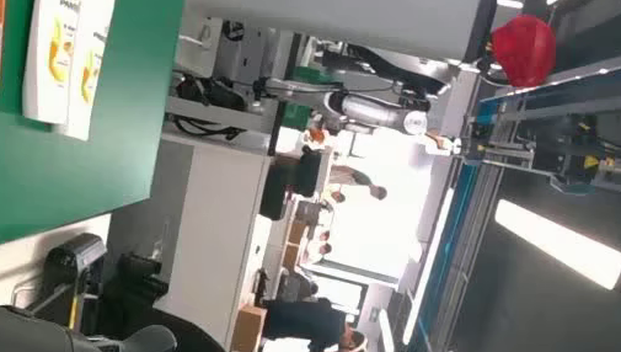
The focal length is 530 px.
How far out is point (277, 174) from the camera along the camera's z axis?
2.92m

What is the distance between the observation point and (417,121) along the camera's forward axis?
1.99m

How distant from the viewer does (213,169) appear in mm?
2944

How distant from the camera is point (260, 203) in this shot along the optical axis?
2910 millimetres

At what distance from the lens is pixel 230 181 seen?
2.93m
